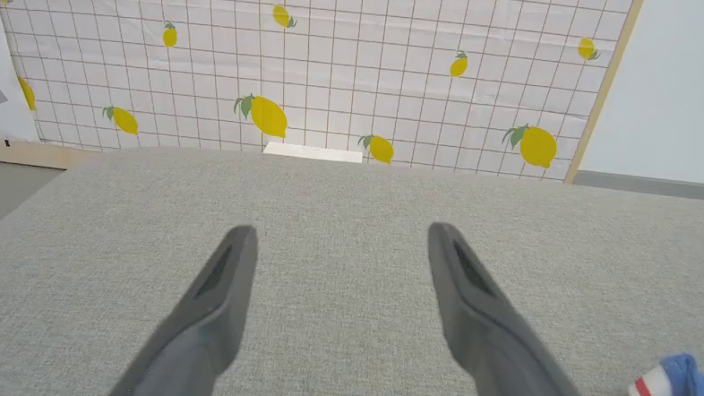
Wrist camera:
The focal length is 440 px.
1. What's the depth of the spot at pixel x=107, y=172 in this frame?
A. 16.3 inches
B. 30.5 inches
A
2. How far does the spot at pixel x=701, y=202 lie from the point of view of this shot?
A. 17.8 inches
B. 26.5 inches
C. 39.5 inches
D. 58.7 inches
A
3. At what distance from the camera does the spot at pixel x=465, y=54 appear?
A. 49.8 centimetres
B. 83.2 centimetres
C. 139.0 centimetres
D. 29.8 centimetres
B
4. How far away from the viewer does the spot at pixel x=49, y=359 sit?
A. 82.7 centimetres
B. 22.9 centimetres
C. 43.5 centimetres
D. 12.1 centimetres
B
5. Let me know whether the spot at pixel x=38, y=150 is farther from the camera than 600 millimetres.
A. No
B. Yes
B
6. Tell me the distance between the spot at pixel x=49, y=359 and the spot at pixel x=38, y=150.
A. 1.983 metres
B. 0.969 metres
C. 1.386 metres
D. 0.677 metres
B
